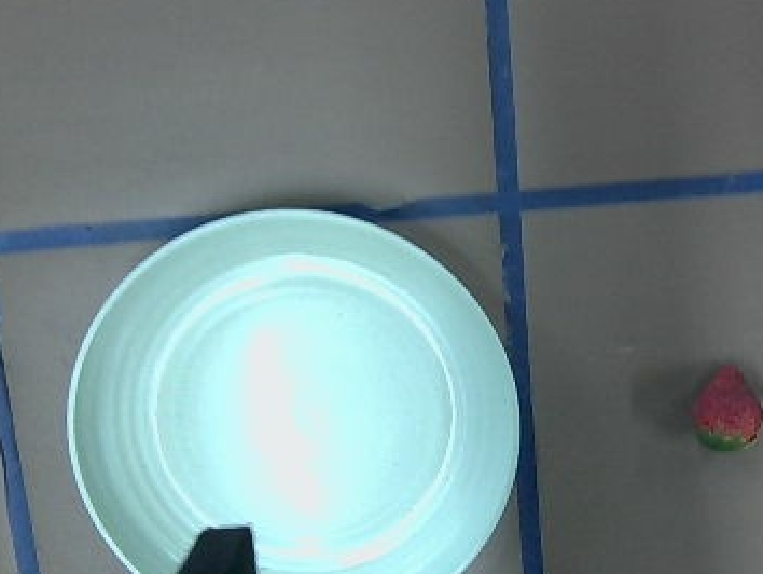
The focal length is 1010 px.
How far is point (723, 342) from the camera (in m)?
0.465
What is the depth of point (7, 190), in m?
0.443
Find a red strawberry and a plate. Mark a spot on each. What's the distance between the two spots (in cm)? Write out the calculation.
Red strawberry: at (729, 415), depth ≈ 44.3 cm
Plate: at (292, 378), depth ≈ 45.7 cm
Gap across the image ≈ 19.5 cm
Depth gap = 45.7 − 44.3 = 1.4 cm
Total distance = √(gap across the image² + depth gap²) = √(19.5² + 1.4²) = 19.6 cm
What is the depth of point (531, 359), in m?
0.464
